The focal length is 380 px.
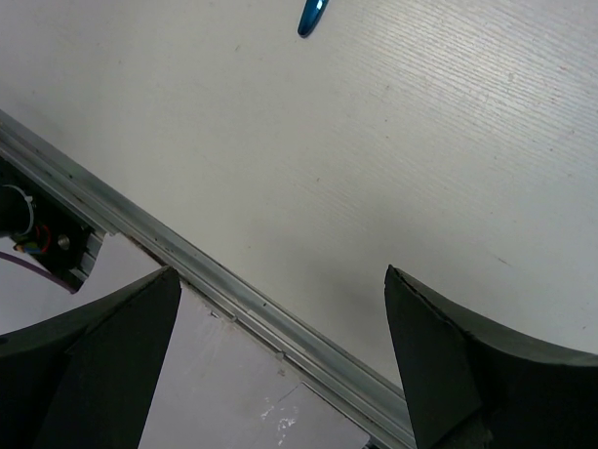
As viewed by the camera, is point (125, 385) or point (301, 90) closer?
point (125, 385)

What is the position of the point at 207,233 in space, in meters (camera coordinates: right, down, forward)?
(-0.099, 0.010, 0.410)

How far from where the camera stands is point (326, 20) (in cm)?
32.8

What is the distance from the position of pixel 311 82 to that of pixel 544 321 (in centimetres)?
28.3

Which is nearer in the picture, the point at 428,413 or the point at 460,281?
the point at 428,413

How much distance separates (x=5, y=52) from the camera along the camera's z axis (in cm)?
46.6

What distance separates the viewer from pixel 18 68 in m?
0.463

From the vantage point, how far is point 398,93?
318 millimetres

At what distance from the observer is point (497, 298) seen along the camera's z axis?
320 millimetres

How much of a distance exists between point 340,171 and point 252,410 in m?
0.287

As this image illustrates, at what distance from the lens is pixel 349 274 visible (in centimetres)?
36.2

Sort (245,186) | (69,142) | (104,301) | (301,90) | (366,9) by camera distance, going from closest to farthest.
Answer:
(104,301) → (366,9) → (301,90) → (245,186) → (69,142)

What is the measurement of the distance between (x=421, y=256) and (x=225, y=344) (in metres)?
0.235

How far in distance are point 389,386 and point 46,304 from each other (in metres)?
0.473

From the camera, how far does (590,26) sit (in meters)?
0.267

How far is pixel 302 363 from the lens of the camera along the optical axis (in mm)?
405

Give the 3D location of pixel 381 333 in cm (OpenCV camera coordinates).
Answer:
(7.9, 10.4, 36.2)

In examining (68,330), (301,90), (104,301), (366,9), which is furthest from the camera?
(301,90)

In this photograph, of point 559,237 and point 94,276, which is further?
point 94,276

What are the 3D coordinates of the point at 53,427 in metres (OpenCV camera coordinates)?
(-0.047, 0.039, 0.072)

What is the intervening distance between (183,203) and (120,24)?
19.7cm

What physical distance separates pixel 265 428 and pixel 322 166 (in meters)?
0.302

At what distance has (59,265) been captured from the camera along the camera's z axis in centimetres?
48.6
